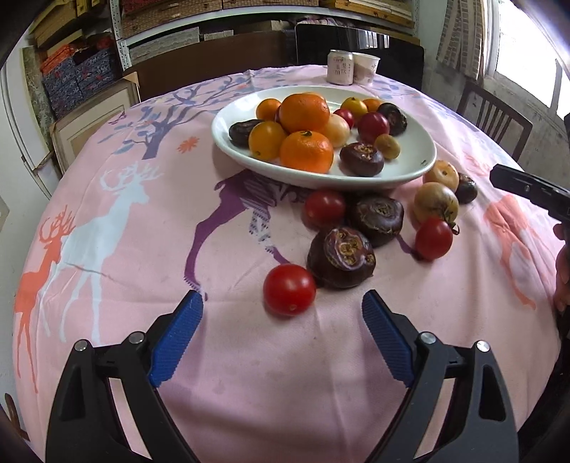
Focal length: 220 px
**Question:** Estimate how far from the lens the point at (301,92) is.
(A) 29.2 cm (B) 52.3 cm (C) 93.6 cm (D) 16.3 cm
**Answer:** (A)

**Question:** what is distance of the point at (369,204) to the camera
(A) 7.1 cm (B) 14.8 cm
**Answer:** (B)

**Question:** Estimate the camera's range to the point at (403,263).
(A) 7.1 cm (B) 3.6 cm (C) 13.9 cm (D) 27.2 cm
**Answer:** (C)

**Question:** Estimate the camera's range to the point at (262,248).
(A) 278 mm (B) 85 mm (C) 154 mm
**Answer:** (C)

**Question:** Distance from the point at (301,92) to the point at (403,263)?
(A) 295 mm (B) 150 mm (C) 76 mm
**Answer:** (A)

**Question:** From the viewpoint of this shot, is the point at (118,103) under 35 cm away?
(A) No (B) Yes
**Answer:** (A)

